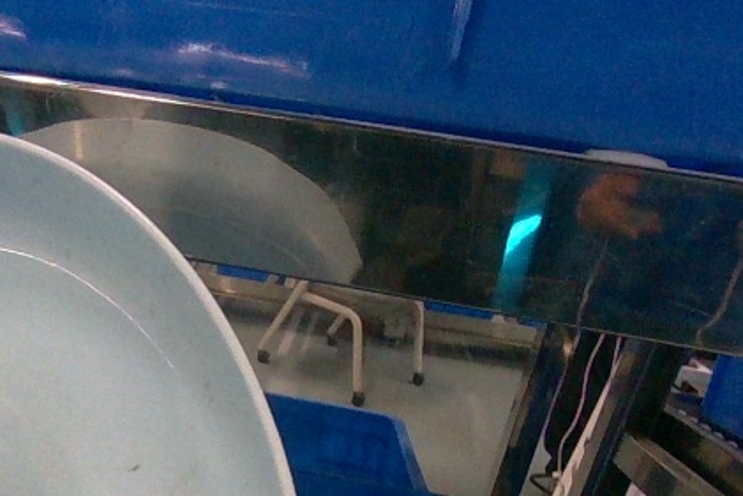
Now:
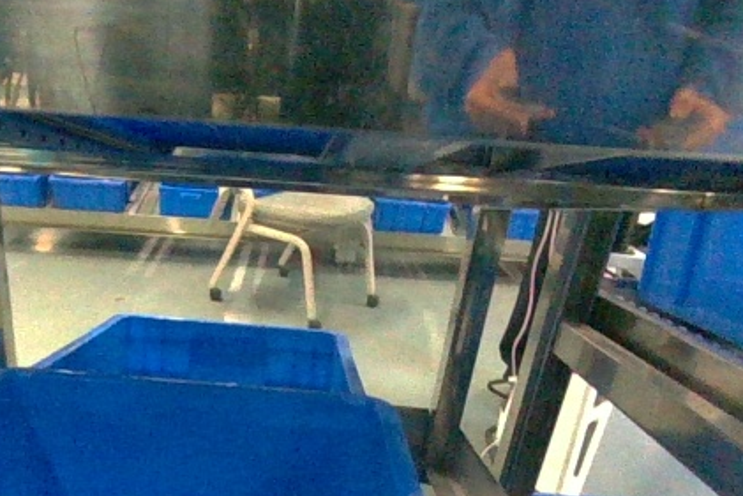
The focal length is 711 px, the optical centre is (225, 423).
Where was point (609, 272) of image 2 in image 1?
[675, 387]
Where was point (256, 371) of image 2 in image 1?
[311, 446]
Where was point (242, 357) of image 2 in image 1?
[299, 431]
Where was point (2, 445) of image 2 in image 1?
out of view
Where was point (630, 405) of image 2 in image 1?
out of view
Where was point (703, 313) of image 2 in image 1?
out of view
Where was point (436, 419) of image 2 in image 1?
out of view
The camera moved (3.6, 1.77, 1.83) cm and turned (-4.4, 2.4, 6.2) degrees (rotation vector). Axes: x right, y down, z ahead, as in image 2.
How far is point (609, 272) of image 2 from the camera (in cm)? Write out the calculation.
Same point in image 1: (675, 387)
Lens distortion: small
Corrected for the turn = (675, 387) rotated by (4.4, -2.4, -6.2) degrees = (629, 287)
Parallax in x = 629 − 609 = 20 px
Pixels from centre = 629 − 225 = 404 px
Depth = (focal length × move right − pixels from centre × move ahead) / parallax = (711 × 3.6 − 404 × 1.83) / 20 = (2559.6 − 739.32) / 20 = 1820.28 / 20 = 91.0 cm
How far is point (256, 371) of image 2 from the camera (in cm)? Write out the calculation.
Same point in image 1: (311, 446)
Lens distortion: small
Corrected for the turn = (311, 446) rotated by (4.4, -2.4, -6.2) degrees = (280, 384)
Parallax in x = 280 − 256 = 24 px
Pixels from centre = 280 − 225 = 55 px
Depth = (focal length × move right − pixels from centre × move ahead) / parallax = (711 × 3.6 − 55 × 1.83) / 24 = (2559.6 − 100.65) / 24 = 2458.95 / 24 = 102.5 cm
